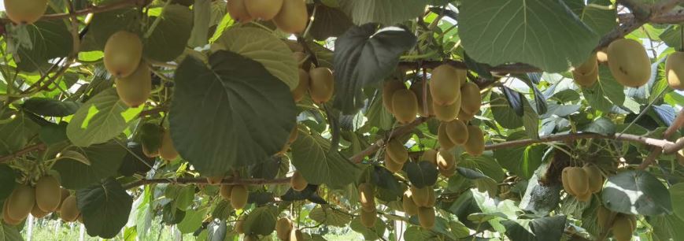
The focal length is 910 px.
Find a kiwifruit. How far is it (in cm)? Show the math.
Pixel: (629, 62)
Opposite edges: (615, 40), (642, 84)
Span in the image = sqrt((642 - 615)^2 + (84 - 40)^2) = 52 px
True span: about 6.7 cm
Distance from the camera = focal length * true span / span in the image = 910 * 6.7 / 52 = 117.2 cm
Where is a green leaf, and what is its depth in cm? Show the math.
Pixel: (228, 113)
Opposite edges: (171, 109), (294, 118)
Span in the image = sqrt((294 - 171)^2 + (118 - 109)^2) = 123 px
True span: about 13.9 cm
Distance from the camera = focal length * true span / span in the image = 910 * 13.9 / 123 = 102.8 cm
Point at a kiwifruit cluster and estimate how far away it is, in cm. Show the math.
Pixel: (128, 68)
Opposite edges: (117, 31), (138, 105)
Span in the image = sqrt((138 - 117)^2 + (105 - 31)^2) = 77 px
True span: about 8.8 cm
Distance from the camera = focal length * true span / span in the image = 910 * 8.8 / 77 = 104.0 cm
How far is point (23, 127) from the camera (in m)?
1.56
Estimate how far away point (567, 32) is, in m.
1.00
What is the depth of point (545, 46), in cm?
99.5
